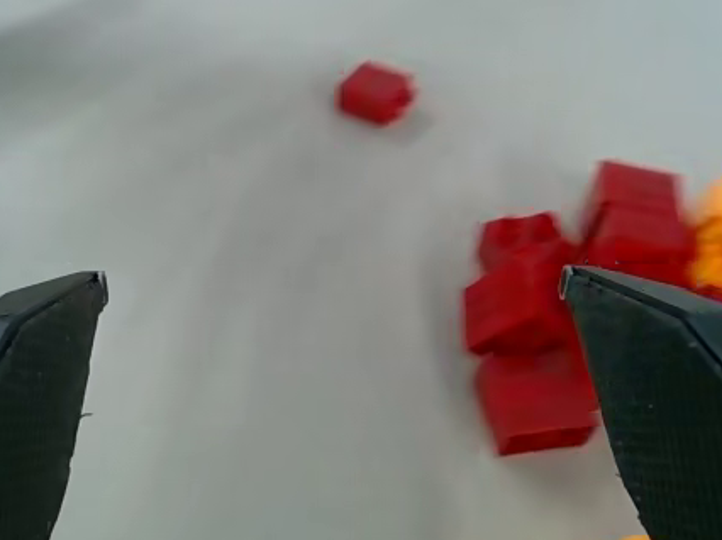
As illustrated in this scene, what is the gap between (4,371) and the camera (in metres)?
0.066

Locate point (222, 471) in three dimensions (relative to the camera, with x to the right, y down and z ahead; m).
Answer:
(-0.042, 0.060, 0.201)

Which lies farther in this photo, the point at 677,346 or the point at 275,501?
the point at 275,501

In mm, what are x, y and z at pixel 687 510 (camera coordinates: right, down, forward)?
(35, 26, 77)

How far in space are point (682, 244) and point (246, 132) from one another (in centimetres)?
18.8

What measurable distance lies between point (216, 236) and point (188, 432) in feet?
0.287

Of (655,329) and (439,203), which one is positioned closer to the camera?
(655,329)

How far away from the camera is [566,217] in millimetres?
281

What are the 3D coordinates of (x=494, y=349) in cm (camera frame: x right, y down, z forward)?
(4.4, 2.6, 22.9)

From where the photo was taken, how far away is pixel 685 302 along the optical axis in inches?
3.21

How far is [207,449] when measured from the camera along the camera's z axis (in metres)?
0.205

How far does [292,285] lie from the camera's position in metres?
0.251

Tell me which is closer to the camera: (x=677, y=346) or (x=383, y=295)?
(x=677, y=346)

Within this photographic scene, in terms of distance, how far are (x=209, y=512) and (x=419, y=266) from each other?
0.388ft

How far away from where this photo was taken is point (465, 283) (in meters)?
0.256

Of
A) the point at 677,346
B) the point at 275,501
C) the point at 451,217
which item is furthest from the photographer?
the point at 451,217

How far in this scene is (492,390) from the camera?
0.219 metres

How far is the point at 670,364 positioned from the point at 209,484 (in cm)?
15.3

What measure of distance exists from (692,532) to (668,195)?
19.7cm

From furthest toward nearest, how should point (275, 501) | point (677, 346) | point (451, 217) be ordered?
point (451, 217), point (275, 501), point (677, 346)

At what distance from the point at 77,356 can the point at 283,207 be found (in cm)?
19.6

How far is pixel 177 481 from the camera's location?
197 millimetres

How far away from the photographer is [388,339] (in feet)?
0.776
